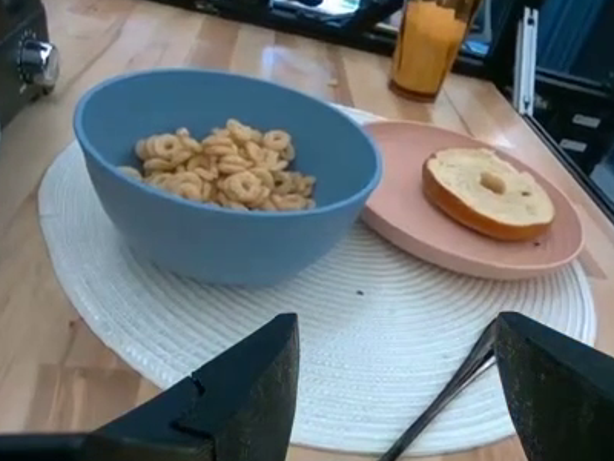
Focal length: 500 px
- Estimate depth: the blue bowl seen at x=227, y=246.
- 216 millimetres
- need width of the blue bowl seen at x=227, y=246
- 127 millimetres
